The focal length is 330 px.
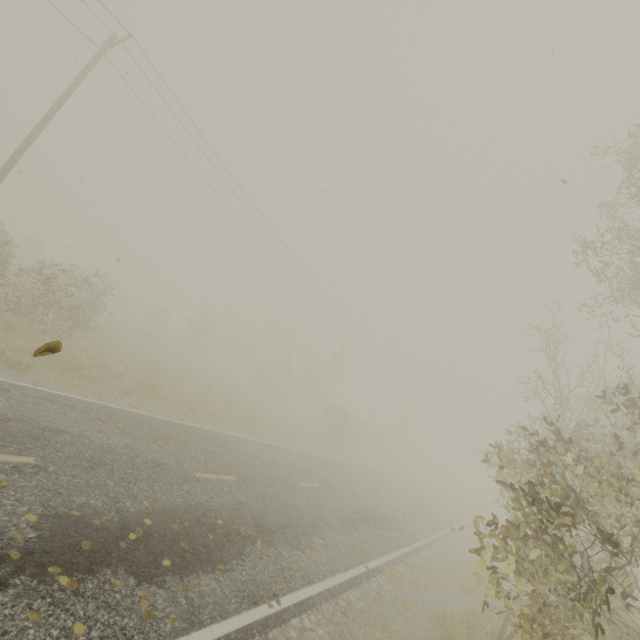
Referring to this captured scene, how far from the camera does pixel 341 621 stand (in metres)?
6.36

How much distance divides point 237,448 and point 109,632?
338 inches

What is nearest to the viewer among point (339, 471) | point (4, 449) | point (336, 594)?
point (4, 449)

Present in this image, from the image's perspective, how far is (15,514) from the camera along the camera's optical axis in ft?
14.1

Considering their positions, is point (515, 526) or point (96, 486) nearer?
point (515, 526)

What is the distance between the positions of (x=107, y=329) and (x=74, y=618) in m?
19.3

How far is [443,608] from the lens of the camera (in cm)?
942

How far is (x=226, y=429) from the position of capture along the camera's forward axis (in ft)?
48.2

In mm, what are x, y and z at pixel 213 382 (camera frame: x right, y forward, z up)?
(-7490, 23006, -4434)

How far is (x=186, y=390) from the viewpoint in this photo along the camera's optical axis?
16382 mm

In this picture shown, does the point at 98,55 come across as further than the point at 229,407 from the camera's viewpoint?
No

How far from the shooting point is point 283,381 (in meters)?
34.8

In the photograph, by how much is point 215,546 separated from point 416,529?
516 inches

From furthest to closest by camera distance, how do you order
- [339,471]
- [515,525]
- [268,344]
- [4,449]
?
[268,344]
[339,471]
[4,449]
[515,525]

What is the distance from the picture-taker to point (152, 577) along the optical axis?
182 inches

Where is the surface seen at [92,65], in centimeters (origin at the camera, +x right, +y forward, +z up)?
(-936, 1355, 1041)

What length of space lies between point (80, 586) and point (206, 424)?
33.3 feet

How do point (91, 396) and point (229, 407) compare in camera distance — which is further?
point (229, 407)

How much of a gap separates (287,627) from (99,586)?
3137mm

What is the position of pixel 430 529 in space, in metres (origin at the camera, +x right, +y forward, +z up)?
(5.86, 17.30, -11.20)

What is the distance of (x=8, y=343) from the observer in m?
9.65
